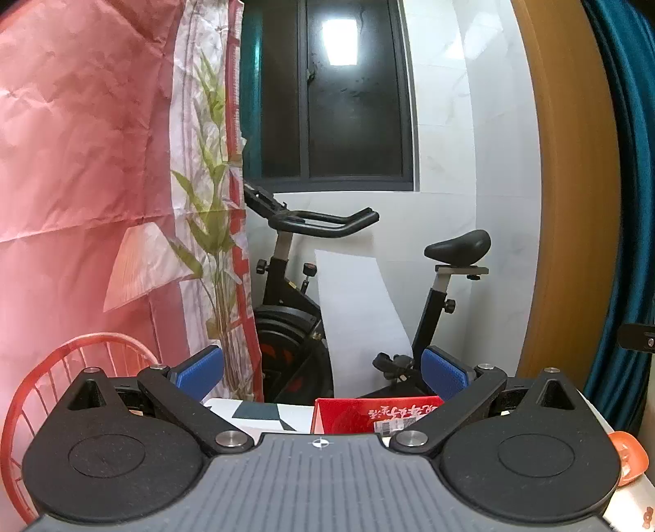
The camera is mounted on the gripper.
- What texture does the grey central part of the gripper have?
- It has fine parallel ridges running along it.
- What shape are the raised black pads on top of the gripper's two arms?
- Round, like discs
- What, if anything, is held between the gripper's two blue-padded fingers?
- The gripper is not holding anything.
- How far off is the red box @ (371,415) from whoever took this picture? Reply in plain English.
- The depth is 19.8in.
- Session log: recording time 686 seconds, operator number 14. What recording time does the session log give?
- The recording time is 686 seconds.
